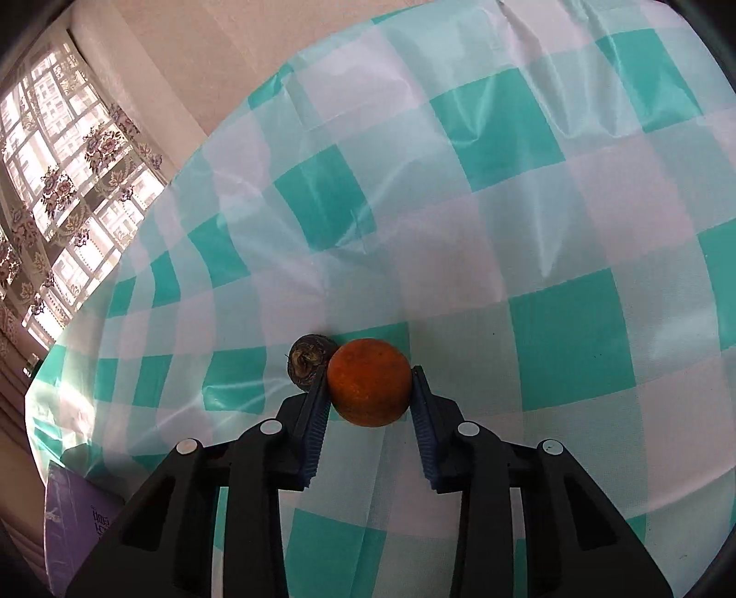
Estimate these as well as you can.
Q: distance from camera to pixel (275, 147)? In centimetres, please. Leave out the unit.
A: 14.9
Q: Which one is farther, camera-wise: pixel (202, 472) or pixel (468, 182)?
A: pixel (468, 182)
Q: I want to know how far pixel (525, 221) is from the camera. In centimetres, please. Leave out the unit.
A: 12.0
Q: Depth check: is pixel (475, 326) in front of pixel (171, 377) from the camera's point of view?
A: Yes
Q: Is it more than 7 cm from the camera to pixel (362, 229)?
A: Yes
